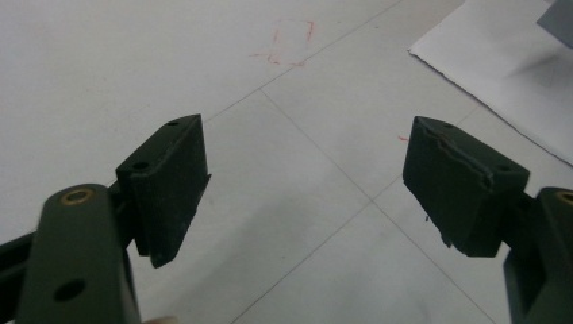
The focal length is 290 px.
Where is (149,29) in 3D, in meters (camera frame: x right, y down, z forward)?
(-0.095, -0.092, 0.202)

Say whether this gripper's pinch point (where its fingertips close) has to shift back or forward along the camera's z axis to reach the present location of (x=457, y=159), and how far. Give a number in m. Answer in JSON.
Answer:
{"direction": "back", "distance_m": 0.028}

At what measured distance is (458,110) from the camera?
6.54 inches

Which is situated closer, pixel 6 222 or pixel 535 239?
pixel 535 239

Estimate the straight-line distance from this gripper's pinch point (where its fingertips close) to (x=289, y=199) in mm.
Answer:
43

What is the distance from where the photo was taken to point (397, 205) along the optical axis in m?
0.14

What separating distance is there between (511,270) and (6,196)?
0.685ft

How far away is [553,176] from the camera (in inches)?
5.76

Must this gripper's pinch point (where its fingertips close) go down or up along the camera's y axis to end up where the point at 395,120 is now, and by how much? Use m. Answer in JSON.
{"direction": "up", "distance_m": 0.019}

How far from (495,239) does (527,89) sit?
14.1 centimetres

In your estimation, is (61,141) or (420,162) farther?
(61,141)

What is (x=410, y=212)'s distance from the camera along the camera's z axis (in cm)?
14.0

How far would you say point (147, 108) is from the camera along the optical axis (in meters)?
0.17

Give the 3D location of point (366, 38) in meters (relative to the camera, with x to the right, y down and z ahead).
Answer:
(0.053, -0.082, 0.194)

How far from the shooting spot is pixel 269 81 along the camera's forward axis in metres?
0.18

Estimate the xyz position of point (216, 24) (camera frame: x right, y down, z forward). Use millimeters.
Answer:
(-48, -95, 202)

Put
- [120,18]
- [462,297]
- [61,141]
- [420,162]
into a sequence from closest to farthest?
[420,162], [462,297], [61,141], [120,18]

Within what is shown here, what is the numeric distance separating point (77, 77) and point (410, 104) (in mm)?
204

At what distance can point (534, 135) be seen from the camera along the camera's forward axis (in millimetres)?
156

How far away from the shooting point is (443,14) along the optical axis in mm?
202

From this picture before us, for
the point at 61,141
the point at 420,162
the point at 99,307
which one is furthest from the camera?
the point at 61,141

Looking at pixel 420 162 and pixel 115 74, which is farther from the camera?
pixel 115 74

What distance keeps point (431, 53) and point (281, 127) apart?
0.358ft

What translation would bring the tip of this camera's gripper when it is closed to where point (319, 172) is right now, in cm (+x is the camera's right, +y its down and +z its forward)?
(1.2, 1.0, 4.3)

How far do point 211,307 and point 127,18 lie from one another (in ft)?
0.66

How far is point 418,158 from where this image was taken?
98 mm

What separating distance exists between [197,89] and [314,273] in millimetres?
123
